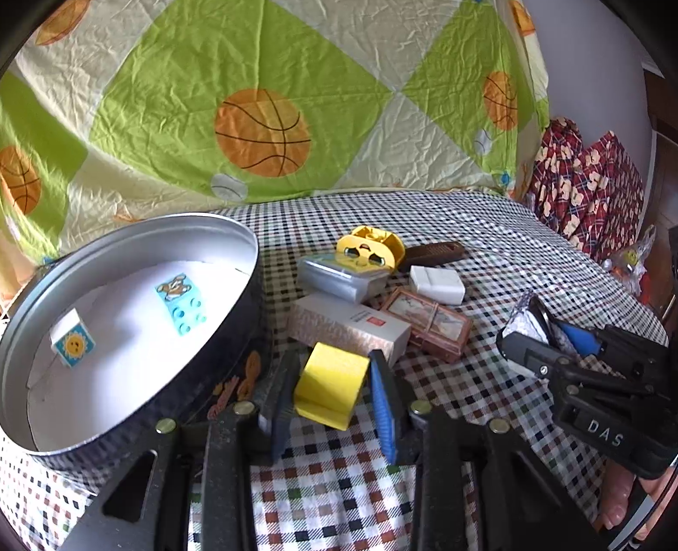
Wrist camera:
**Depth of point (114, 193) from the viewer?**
12.7 in

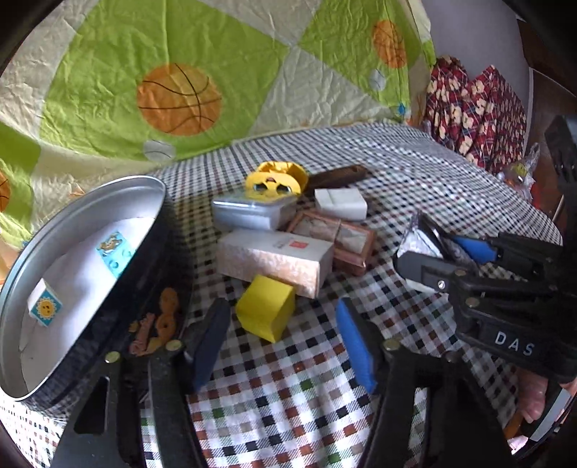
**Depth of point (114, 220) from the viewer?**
9.5 in

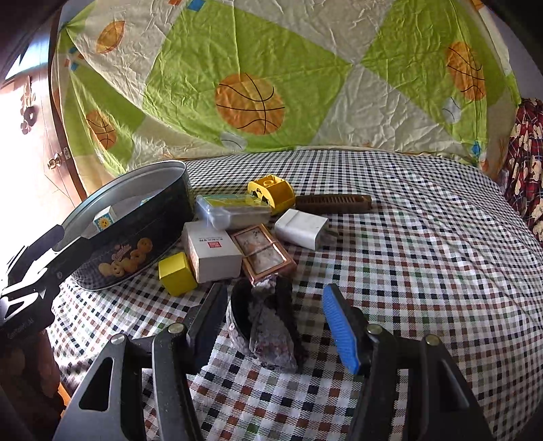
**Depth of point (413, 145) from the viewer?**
15.0 in

